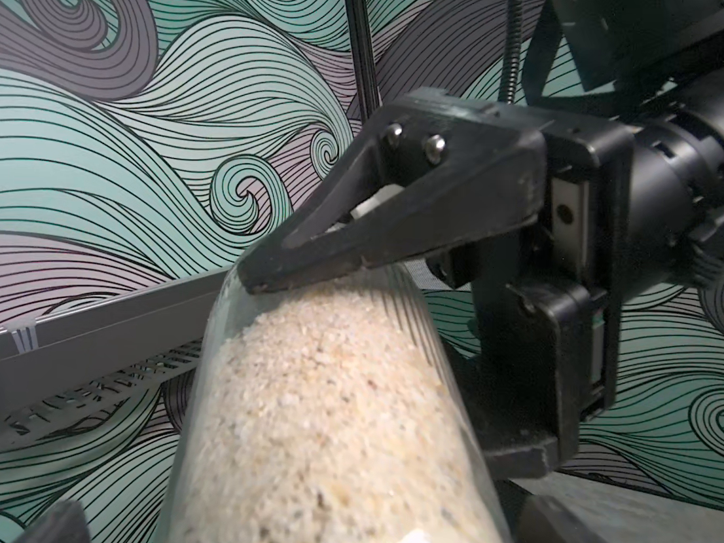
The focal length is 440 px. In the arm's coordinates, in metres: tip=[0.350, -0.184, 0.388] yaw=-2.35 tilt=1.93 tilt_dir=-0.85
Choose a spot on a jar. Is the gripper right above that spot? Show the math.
Jar: at (331, 530)
Going straight down, the gripper lands at: (300, 512)
Error right in the picture: about 0.007 m
Error up in the picture: about -0.023 m
Picture right, in the arm's axes = (cos(yaw), sin(yaw)) = (cos(-2.35), sin(-2.35)) = (-0.703, -0.711)
Picture up, in the arm's axes = (-sin(yaw), cos(yaw)) = (0.711, -0.703)
Move = error right * picture right + error up * picture up = 0.007 * (-0.703, -0.711) + (-0.023) * (0.711, -0.703) = (-0.021, 0.011) m
New position = tip + move = (0.350, -0.184) + (-0.021, 0.011) = (0.329, -0.173) m
Length of the move = sqrt((-0.021)^2 + 0.011^2) = 0.024 m
Lined up (within 0.02 m)? 0.024 >= 0.02, so no
